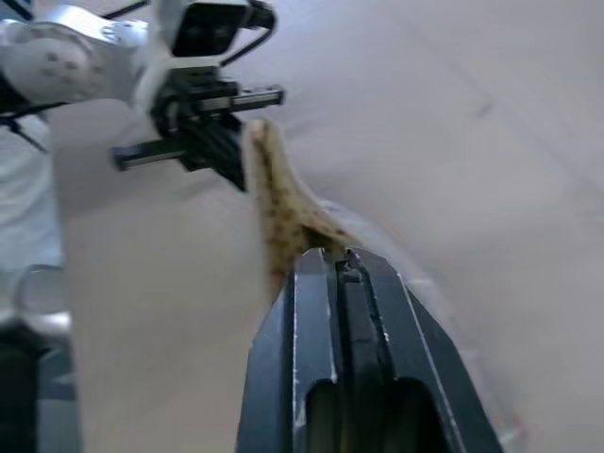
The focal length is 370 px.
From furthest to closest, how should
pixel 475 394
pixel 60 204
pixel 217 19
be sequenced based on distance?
1. pixel 60 204
2. pixel 217 19
3. pixel 475 394

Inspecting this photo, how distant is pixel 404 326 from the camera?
6.4cm

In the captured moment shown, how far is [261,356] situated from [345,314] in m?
0.017

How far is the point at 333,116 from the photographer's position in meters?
0.336

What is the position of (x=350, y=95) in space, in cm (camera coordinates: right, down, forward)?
(5.1, -12.4, 35.2)

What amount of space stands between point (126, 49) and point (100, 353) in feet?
0.716

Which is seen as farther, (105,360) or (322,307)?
(105,360)

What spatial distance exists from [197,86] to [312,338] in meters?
0.217

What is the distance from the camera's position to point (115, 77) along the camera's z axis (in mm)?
286

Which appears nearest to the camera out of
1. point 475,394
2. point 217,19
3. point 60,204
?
point 475,394

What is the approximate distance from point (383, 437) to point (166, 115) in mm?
236

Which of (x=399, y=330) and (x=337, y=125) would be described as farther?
(x=337, y=125)

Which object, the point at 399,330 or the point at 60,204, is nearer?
the point at 399,330

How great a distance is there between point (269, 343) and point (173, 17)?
0.217m

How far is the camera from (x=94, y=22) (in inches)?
10.91

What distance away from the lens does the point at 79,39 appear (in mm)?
266

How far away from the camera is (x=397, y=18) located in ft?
1.405

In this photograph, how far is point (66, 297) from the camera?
0.263 m

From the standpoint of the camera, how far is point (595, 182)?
285mm

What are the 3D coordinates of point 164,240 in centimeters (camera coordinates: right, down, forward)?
(-10.0, 1.1, 28.1)

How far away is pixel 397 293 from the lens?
0.070 meters

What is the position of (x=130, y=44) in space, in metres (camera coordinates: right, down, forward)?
(-0.125, -0.136, 0.275)
